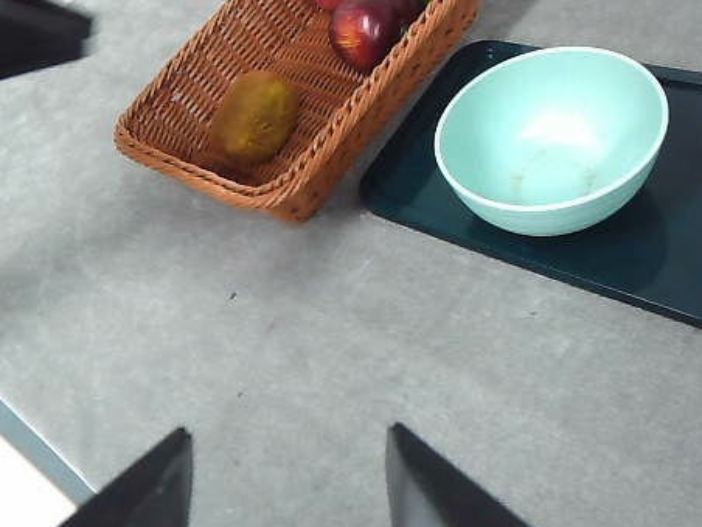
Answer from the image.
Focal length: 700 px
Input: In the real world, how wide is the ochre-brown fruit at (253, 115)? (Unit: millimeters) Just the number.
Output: 56
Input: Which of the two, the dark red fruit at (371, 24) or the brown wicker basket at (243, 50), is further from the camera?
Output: brown wicker basket
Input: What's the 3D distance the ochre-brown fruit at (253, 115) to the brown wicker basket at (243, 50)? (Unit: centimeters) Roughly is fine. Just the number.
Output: 11
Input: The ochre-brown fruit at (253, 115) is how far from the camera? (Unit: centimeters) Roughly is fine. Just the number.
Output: 49
